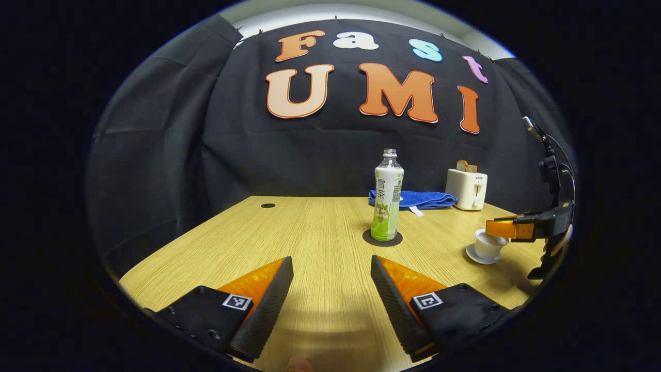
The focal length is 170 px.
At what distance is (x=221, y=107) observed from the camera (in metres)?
0.601

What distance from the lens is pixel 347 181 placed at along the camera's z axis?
28.80 inches

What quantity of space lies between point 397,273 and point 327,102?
72.8 centimetres

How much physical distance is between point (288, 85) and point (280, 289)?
2.717 feet

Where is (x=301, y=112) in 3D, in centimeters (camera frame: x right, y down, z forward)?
(-13.2, -38.6, 64.4)

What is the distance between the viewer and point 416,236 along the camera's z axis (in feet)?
1.139

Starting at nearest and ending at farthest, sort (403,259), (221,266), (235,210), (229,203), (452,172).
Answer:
(221,266) → (403,259) → (235,210) → (452,172) → (229,203)

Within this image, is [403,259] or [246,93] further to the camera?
[246,93]

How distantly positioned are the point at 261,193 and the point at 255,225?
0.360m

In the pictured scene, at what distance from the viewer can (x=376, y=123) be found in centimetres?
65.3

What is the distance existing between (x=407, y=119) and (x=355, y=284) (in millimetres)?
753

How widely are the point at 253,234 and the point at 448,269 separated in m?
0.426

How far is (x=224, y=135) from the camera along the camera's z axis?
2.116 ft

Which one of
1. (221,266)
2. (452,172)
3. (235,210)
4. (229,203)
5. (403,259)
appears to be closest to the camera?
(221,266)

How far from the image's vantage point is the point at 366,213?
531 mm

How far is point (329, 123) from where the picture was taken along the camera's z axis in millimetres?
654

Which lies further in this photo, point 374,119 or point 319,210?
point 374,119

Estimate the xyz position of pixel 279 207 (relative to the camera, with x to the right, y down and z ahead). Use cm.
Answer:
(-18.9, 7.4, 57.4)

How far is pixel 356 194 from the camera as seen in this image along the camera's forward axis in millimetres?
752

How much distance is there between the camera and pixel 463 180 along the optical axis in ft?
1.646

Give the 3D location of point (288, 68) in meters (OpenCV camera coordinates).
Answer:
(-0.208, -0.677, 0.580)

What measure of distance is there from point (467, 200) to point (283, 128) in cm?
84.3

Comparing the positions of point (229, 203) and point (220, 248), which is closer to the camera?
point (220, 248)
